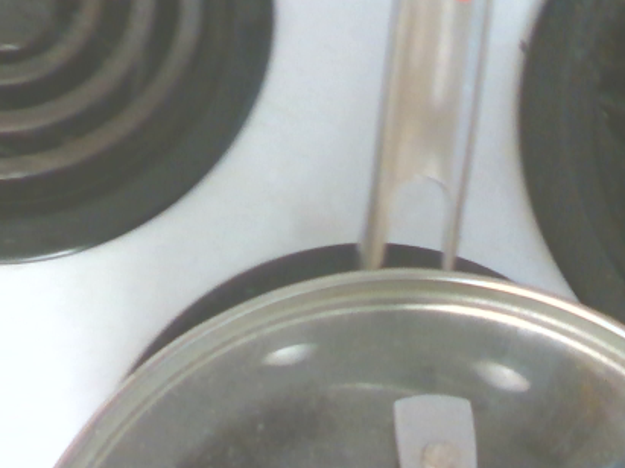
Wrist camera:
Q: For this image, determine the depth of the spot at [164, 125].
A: ~32.7 cm
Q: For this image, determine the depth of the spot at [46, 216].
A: ~31.4 cm
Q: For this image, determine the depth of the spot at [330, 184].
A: ~32.9 cm
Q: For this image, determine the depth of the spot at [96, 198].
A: ~31.8 cm
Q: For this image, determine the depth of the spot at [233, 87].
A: ~33.3 cm
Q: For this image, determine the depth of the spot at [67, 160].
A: ~31.3 cm
